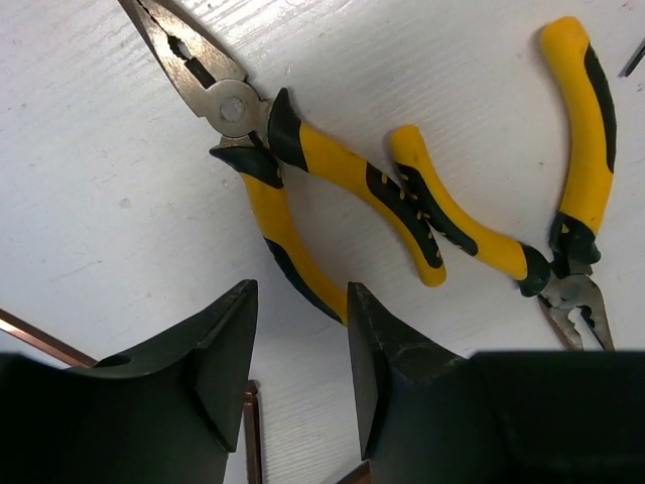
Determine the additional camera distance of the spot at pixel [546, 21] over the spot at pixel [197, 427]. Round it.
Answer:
roughly 5 centimeters
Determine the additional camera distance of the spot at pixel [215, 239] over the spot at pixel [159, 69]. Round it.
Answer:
roughly 3 centimeters
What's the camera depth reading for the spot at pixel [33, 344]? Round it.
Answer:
roughly 18 centimeters
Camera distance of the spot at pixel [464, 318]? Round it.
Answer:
roughly 19 centimeters
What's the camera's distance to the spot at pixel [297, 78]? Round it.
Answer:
roughly 14 centimeters
